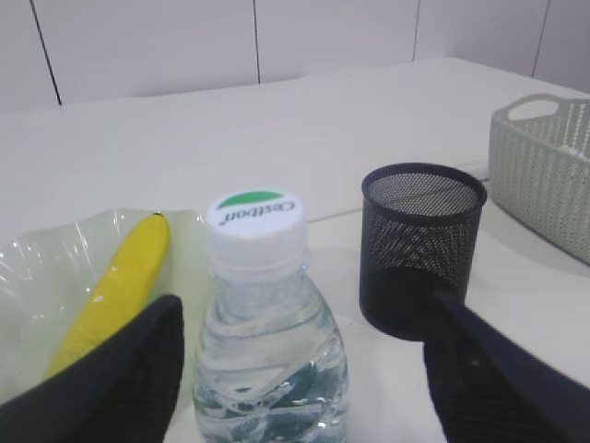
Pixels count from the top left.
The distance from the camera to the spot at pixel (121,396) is 8.3 cm.
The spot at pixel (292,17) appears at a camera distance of 94.7 cm.
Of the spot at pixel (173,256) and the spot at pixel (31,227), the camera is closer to the spot at pixel (173,256).
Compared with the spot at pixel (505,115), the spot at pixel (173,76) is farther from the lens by 44.3 cm.
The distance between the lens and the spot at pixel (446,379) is 10.4 cm.
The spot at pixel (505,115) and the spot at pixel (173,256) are 36.6 cm apart.
